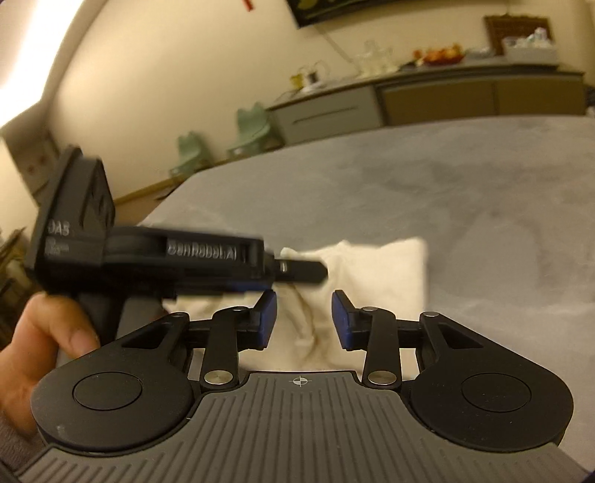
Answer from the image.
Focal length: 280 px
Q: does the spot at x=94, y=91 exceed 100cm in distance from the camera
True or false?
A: true
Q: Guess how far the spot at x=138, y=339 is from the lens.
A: 7cm
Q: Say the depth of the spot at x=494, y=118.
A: 35cm
